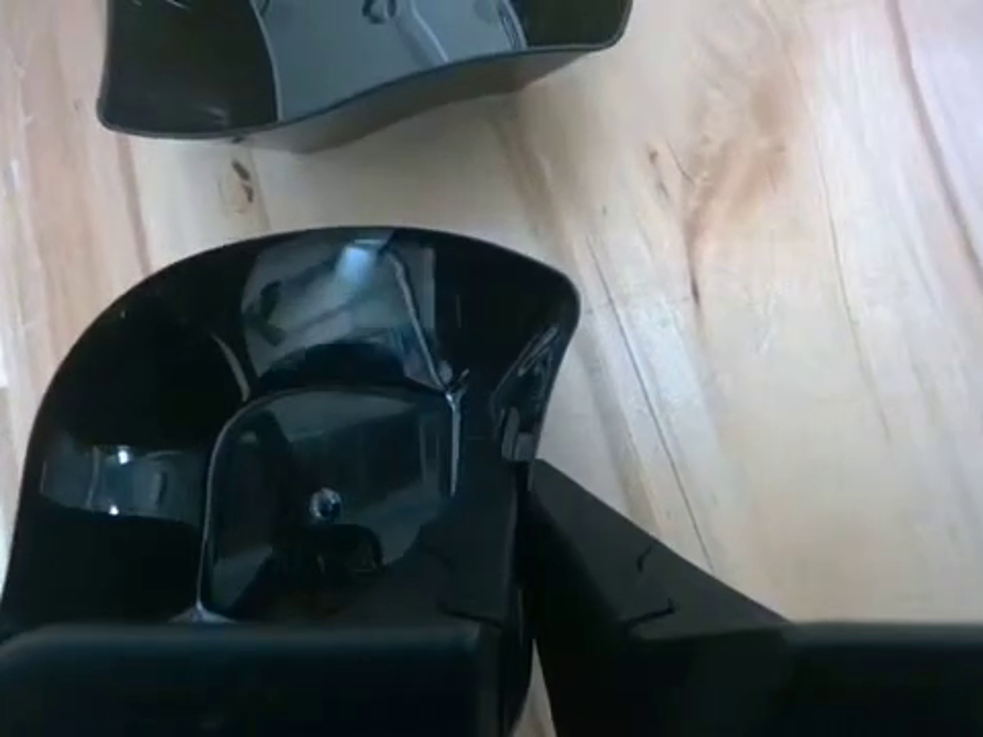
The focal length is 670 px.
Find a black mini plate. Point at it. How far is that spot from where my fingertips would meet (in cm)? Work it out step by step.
Where the fingertips would meet: pixel (514, 485), depth ≈ 10.9 cm
Black mini plate: pixel (277, 72), depth ≈ 13.6 cm
Ahead = object depth − fingertip depth = 13.6 − 10.9 = 2.7 cm
Right of the fingertips ≈ -4.6 cm
Down from the fingertips ≈ -8.0 cm
Total distance = √(ahead² + right² + down²) = √(2.7² + (-4.6)² + (-8.0)²) = 9.6 cm
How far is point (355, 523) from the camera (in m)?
0.116
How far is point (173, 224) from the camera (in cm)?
13.6
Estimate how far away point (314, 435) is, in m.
0.118
